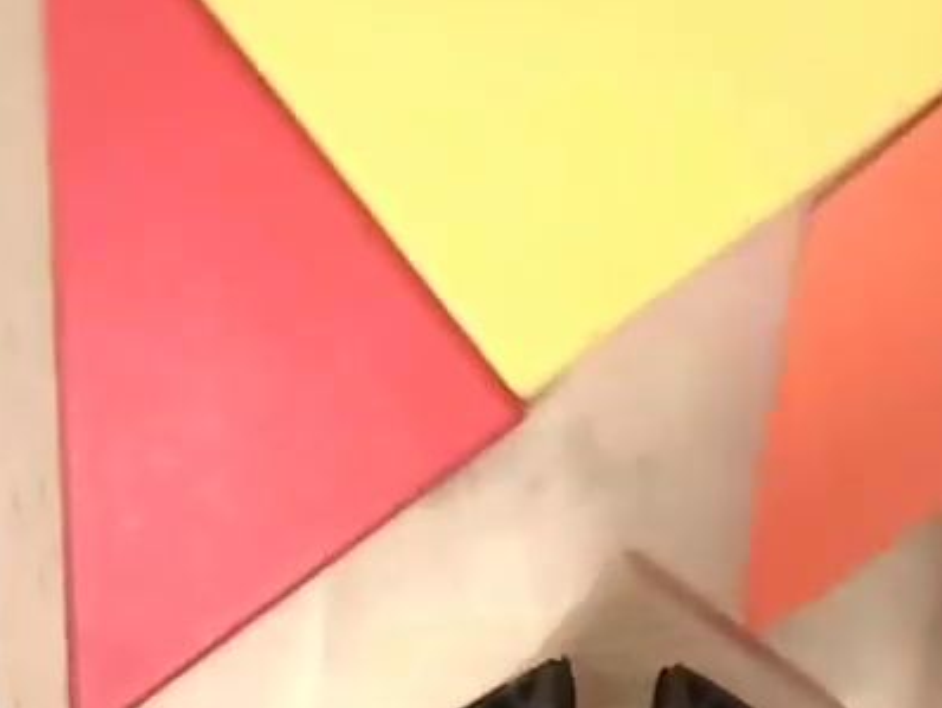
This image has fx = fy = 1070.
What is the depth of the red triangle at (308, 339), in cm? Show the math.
Real size ≈ 4.3 cm
Opposite edges: (56, 349), (461, 333)
Apparent size = √((461 - 56)² + (349 - 333)²) = 405 px
Depth = focal length · real size / apparent size = 1070 · 4.3 / 405 = 11.4 cm
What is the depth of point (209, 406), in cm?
11.7
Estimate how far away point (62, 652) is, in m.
0.128
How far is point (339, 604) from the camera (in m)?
0.132
